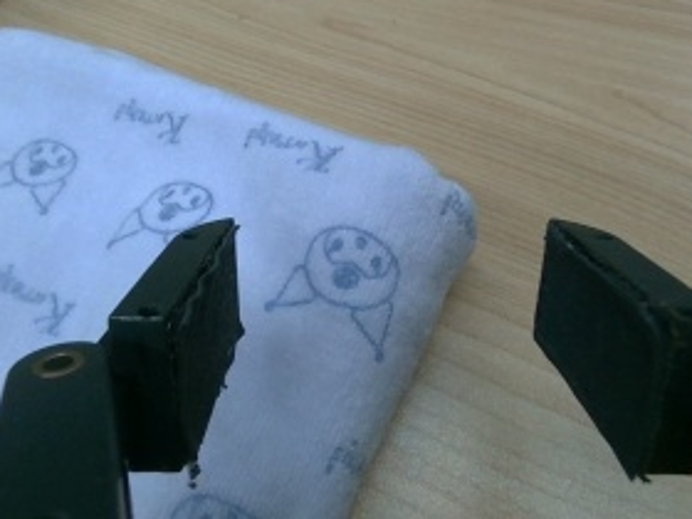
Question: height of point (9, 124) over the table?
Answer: Relative to the table, the height of point (9, 124) is 2.6 cm.

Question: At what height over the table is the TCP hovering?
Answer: To bring its tips level with the table, the hand must descend 4.2 cm.

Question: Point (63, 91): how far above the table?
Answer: Relative to the table, the height of point (63, 91) is 2.8 cm.

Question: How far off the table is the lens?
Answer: The camera is 14.0 cm above the table.

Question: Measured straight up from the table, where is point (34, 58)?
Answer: Relative to the table, the height of point (34, 58) is 3.0 cm.

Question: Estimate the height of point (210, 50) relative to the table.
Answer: Measured up from the table, point (210, 50) is at 0.0 cm.

